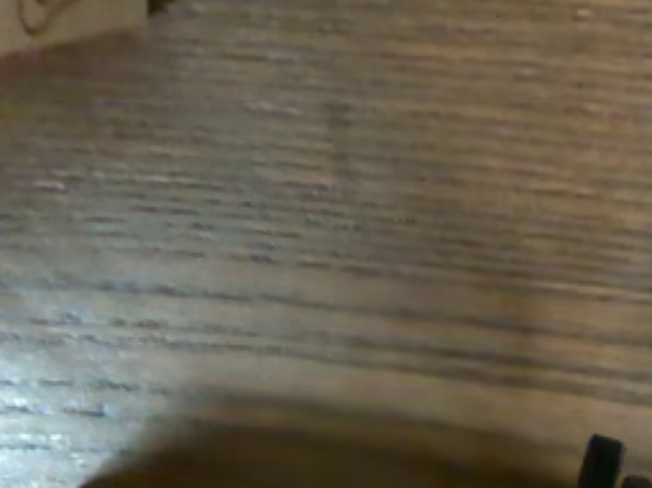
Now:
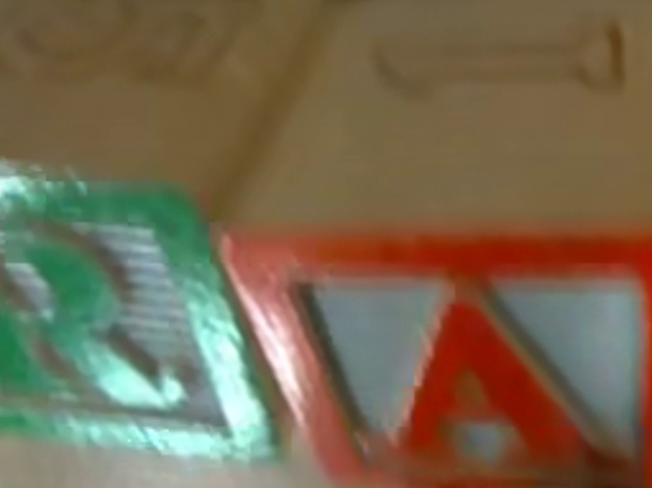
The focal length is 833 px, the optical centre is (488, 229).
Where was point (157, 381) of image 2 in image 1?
out of view
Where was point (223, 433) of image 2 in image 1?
out of view
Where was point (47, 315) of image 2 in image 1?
out of view
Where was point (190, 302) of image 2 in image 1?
out of view
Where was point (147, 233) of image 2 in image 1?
out of view
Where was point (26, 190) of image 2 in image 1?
out of view
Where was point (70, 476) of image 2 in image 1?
out of view
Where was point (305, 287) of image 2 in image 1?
out of view
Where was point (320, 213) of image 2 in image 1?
out of view
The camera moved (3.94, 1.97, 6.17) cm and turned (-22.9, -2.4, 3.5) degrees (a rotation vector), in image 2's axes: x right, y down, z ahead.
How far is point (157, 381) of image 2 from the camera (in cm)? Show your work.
Match in image 1: out of view, so can't triangulate
Depth ≈ 6.3 cm
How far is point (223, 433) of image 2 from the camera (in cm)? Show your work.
Match in image 1: out of view, so can't triangulate
Depth ≈ 6.7 cm
